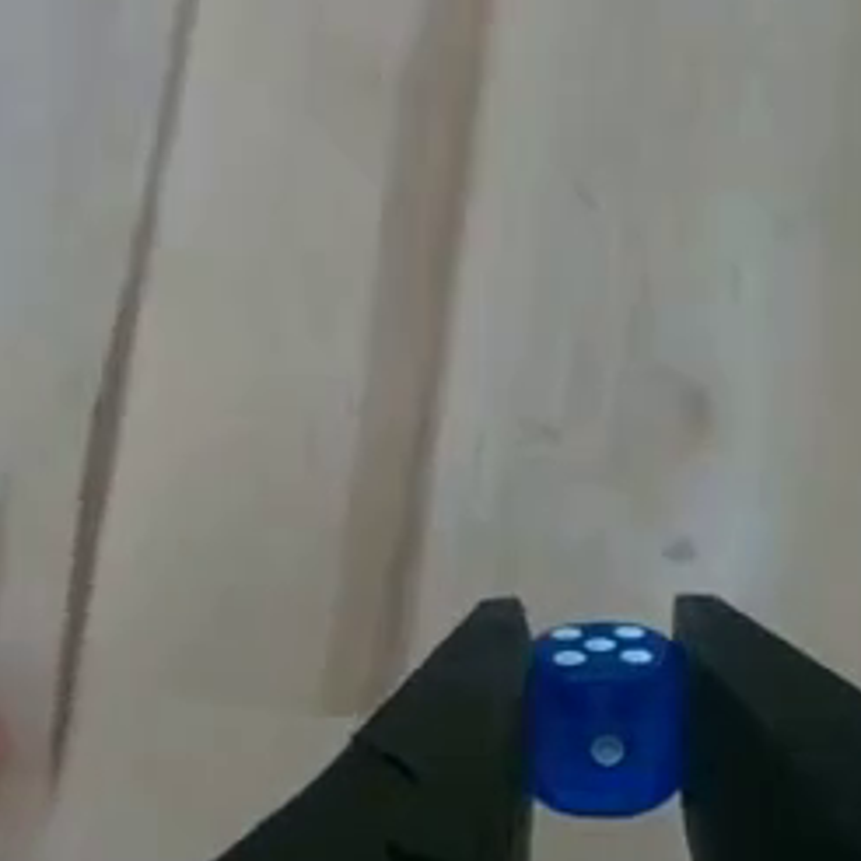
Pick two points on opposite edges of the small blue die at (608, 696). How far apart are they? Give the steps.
True size ≈ 1.7 cm
Edges: (604, 818), (611, 622)
Size in the image = sqrt((611 - 604)^2 + (818 - 622)^2) = 196 px
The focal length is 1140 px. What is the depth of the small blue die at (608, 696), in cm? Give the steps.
Depth = focal length * true size / size in the image = 1140 * 1.7 / 196 = 9.9 cm
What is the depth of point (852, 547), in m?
0.152
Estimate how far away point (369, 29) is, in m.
0.165
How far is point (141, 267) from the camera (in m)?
0.159
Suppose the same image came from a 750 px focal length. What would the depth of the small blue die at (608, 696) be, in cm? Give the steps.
Depth = focal length * true size / size in the image = 750 * 1.7 / 196 = 6.5 cm
